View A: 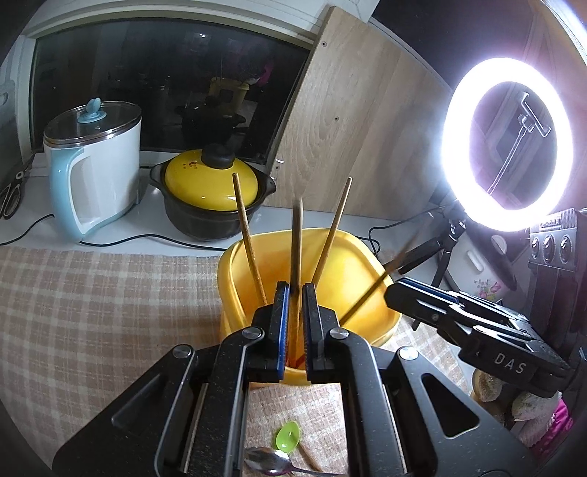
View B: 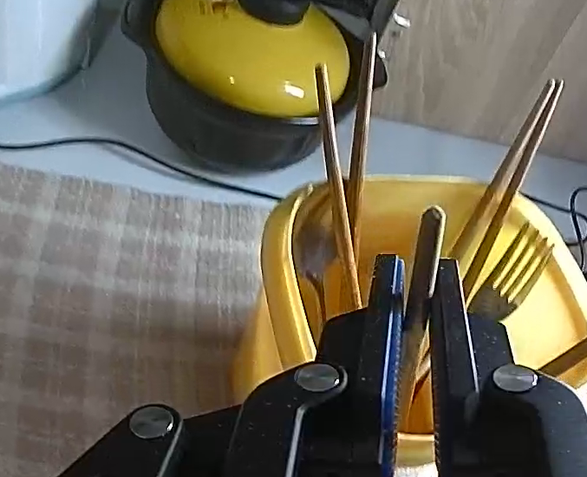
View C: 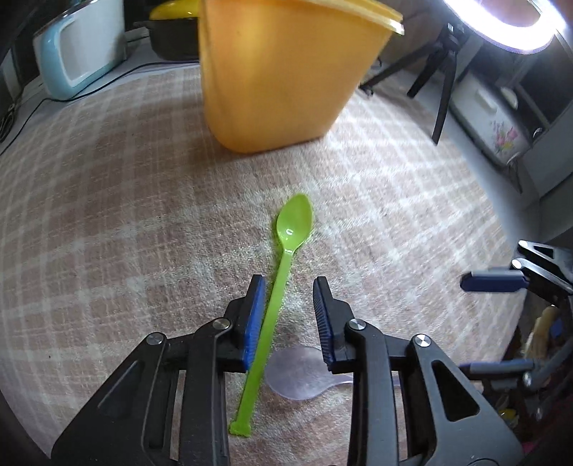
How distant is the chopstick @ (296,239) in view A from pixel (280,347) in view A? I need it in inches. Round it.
2 inches
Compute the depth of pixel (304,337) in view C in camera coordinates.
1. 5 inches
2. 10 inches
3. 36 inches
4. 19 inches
1
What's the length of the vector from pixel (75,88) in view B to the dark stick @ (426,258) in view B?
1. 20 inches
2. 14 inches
2
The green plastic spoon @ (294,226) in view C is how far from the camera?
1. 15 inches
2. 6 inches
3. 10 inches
2
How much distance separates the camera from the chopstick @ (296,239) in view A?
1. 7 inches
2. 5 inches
2
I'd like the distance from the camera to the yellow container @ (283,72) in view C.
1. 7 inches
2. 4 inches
2
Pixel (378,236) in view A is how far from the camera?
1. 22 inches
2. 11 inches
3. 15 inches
1
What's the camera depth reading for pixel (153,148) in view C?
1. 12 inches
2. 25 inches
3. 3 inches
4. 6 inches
4
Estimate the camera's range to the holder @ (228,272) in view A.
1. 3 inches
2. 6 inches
2
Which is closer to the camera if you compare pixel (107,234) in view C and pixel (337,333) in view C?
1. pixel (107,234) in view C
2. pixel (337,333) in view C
2
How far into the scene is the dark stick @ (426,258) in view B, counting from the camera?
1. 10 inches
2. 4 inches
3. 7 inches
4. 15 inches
2
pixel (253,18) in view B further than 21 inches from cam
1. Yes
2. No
2
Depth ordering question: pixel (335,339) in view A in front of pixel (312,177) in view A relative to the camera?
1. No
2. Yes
2
